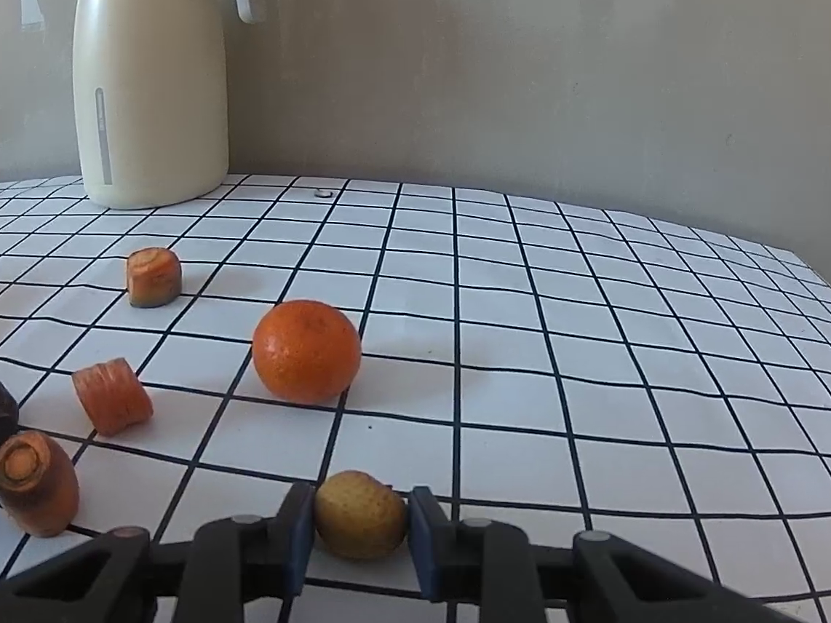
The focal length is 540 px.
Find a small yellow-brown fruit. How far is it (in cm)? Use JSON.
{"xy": [360, 518], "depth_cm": 13.5}
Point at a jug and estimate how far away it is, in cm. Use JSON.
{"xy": [150, 41], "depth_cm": 33.0}
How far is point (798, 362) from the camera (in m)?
0.267
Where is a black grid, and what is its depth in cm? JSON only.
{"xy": [566, 367], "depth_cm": 25.1}
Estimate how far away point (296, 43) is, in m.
0.430
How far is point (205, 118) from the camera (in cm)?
39.2
